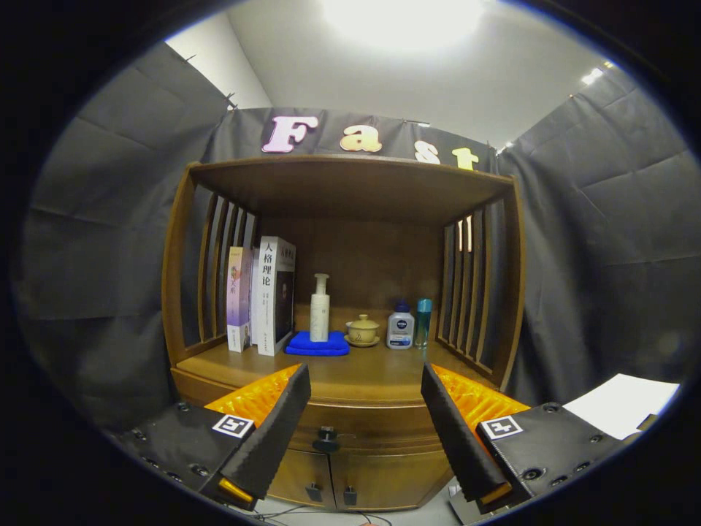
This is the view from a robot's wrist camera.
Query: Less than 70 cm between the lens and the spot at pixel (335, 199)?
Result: Yes
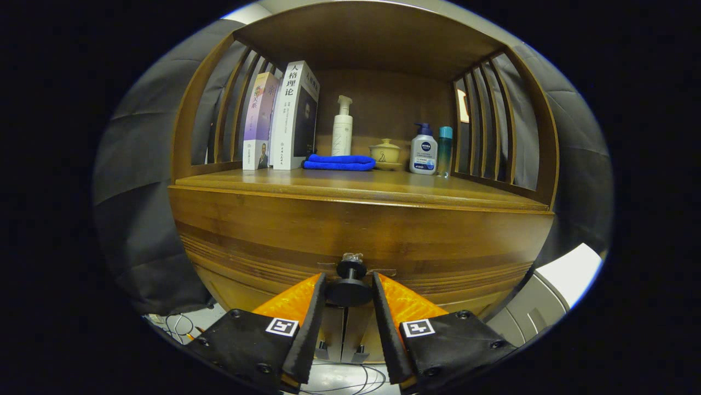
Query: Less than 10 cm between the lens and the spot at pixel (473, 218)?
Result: No
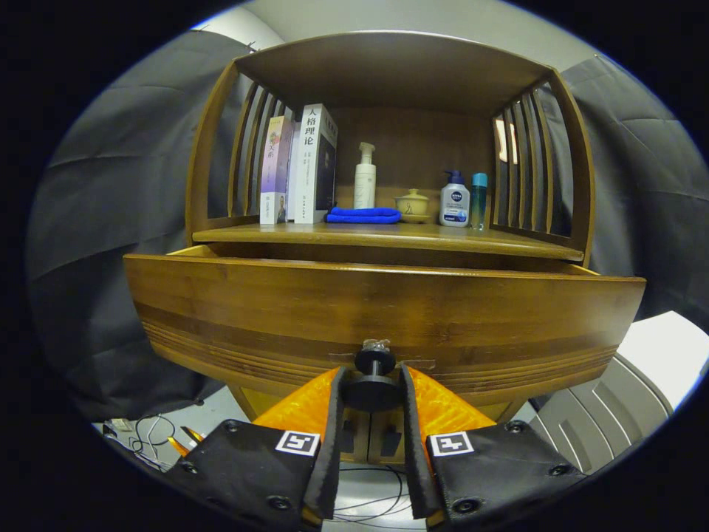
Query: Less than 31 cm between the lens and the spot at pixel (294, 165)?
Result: No
